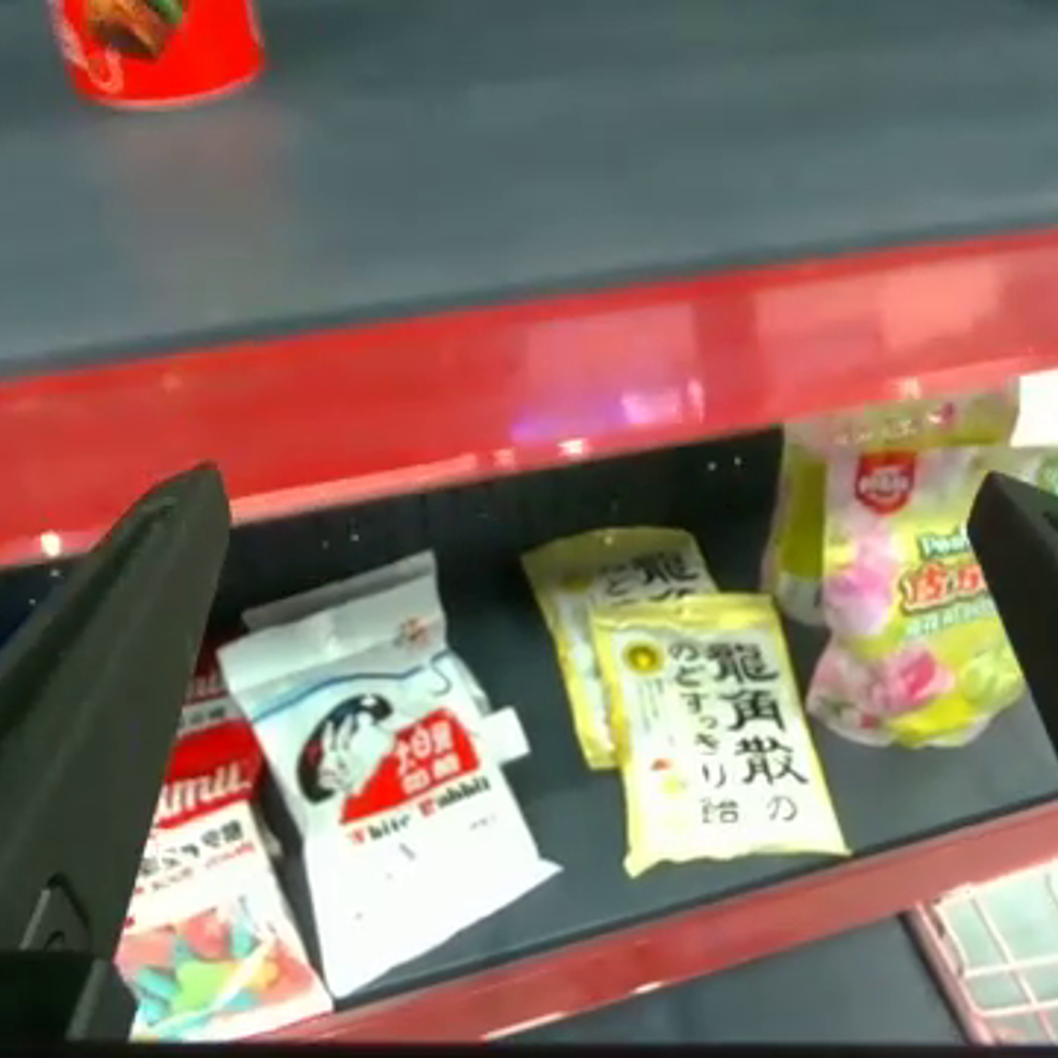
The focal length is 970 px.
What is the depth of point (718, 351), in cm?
24.6
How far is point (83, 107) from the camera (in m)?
0.329
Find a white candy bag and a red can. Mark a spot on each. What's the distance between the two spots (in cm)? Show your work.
White candy bag: pixel (348, 686), depth ≈ 60.3 cm
Red can: pixel (160, 54), depth ≈ 31.5 cm
Offset across the image ≈ 24.9 cm
Depth offset = 60.3 - 31.5 = 28.8 cm
Distance = sqrt(offset across the image^2 + depth offset^2) = sqrt(24.9^2 + 28.8^2) = 38.1 cm
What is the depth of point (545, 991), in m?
0.556
